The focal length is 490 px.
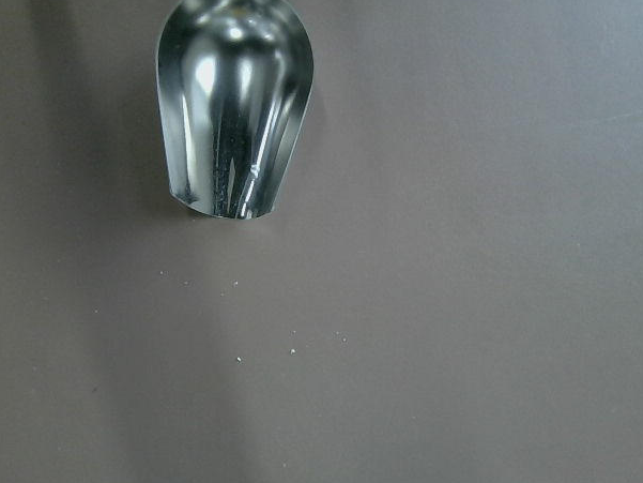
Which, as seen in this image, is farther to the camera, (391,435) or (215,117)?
(391,435)

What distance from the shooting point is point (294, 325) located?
14.10 inches

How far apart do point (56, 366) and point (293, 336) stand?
0.17m

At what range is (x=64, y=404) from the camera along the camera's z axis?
0.36 meters

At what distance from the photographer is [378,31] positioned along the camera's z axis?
0.34 meters

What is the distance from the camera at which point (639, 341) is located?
1.204 feet

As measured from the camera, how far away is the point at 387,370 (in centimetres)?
36.4

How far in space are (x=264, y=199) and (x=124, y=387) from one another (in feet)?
0.56

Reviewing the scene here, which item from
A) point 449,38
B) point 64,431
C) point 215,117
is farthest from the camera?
point 64,431

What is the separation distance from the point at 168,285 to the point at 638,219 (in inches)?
13.46

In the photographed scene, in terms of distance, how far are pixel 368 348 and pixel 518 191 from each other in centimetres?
15.6

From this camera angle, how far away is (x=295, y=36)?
0.30m

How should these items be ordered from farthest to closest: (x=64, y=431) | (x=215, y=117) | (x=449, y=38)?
(x=64, y=431), (x=449, y=38), (x=215, y=117)

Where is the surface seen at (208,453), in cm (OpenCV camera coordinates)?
(-8.3, 15.6, 36.6)

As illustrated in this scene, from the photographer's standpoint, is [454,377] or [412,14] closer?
[412,14]

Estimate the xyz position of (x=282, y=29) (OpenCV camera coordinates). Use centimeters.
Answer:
(-2.3, -12.8, 29.7)

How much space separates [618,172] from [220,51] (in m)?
0.29

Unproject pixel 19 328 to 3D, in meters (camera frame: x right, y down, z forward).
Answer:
(-0.214, 0.061, 0.352)

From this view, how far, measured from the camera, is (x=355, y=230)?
1.155 ft

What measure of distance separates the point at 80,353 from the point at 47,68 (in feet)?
0.65

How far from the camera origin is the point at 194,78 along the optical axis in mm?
308

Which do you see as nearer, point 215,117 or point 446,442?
point 215,117

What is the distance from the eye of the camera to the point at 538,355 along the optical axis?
1.201 feet
